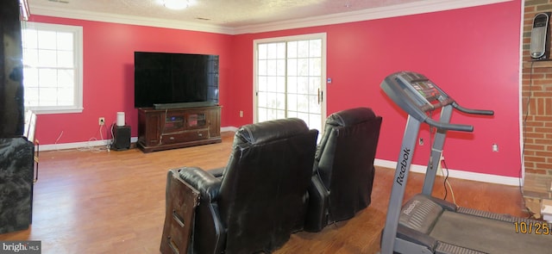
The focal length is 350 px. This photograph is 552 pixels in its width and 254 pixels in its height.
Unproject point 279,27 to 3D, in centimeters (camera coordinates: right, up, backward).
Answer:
(7, 188, -667)

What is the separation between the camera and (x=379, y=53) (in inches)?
206

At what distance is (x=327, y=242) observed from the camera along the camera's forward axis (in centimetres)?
280

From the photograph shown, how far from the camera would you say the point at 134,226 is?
3.02 metres

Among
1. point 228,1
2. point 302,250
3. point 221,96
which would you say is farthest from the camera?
point 221,96

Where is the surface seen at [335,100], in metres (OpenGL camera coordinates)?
(0.99, 0.45, -5.88)

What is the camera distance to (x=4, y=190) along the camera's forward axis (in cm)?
285

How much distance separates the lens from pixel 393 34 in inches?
199

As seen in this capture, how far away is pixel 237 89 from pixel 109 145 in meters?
2.88

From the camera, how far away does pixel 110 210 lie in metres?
3.38

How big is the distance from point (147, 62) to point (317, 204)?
4500 millimetres

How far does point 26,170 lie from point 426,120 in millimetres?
3095

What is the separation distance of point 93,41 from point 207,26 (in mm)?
2199

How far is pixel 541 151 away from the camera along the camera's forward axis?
3807 millimetres

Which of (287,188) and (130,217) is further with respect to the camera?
(130,217)

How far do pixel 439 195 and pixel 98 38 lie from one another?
5.72 m

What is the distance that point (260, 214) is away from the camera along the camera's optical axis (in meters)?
2.32

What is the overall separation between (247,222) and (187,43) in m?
5.52

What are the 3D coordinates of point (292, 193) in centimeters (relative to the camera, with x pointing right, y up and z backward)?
(12, -47, -251)

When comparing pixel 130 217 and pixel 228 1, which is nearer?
pixel 130 217

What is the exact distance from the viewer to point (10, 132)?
2873mm

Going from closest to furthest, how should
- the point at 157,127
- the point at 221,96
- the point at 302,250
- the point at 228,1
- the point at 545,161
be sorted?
the point at 302,250 → the point at 545,161 → the point at 228,1 → the point at 157,127 → the point at 221,96

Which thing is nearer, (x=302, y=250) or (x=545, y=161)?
(x=302, y=250)
